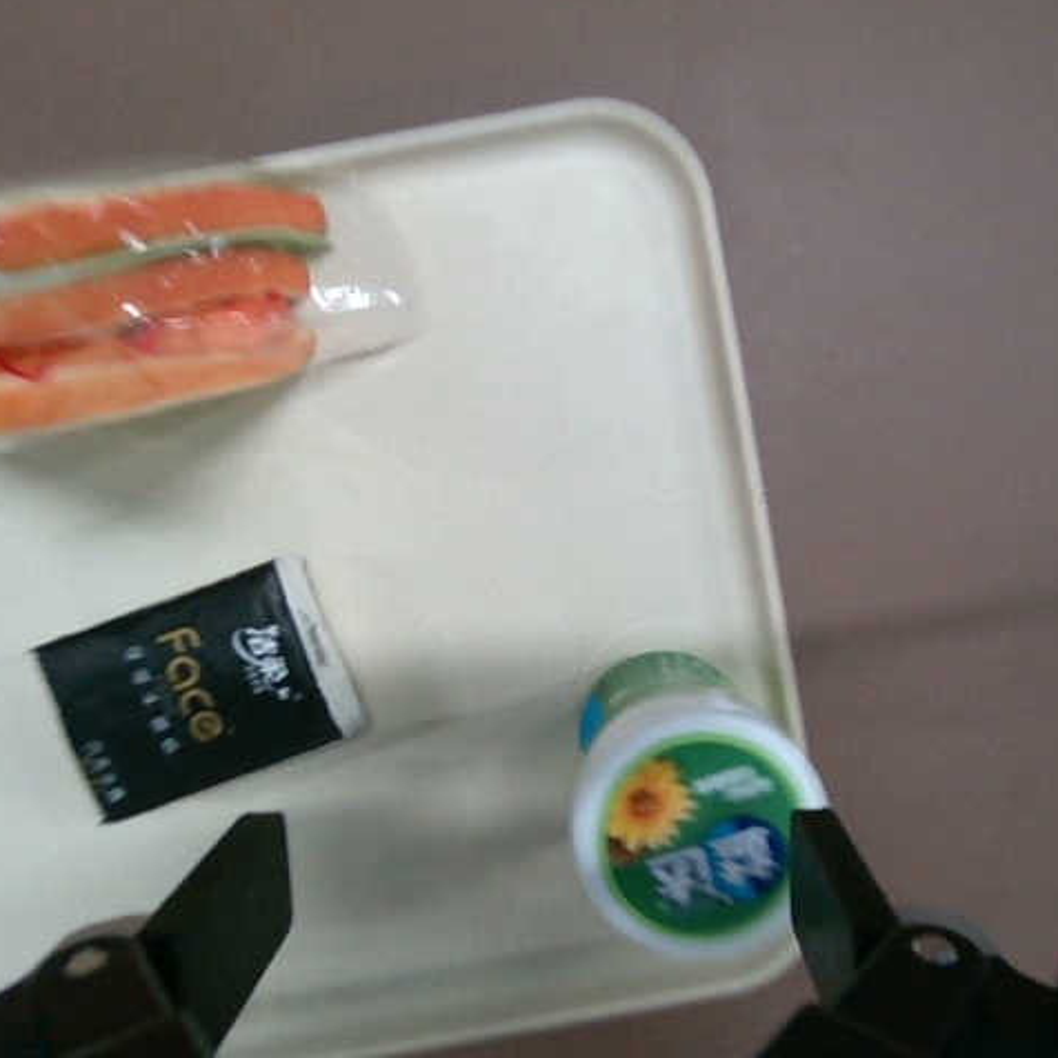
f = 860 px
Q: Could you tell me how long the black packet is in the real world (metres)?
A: 0.073
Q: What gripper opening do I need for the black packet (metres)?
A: 0.052
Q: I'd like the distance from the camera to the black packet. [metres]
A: 0.233
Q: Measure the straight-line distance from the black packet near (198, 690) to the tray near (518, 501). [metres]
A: 0.104
